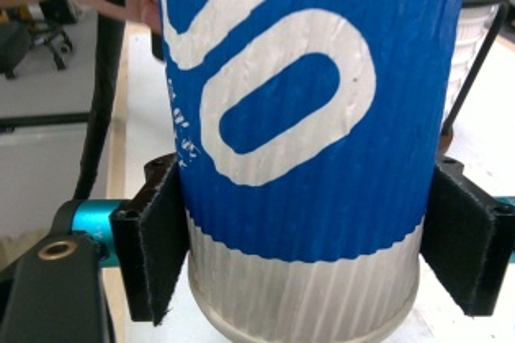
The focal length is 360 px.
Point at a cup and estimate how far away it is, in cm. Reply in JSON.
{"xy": [308, 77], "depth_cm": 6.3}
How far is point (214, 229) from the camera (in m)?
0.083
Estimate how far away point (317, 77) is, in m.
0.063
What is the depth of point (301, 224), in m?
0.074
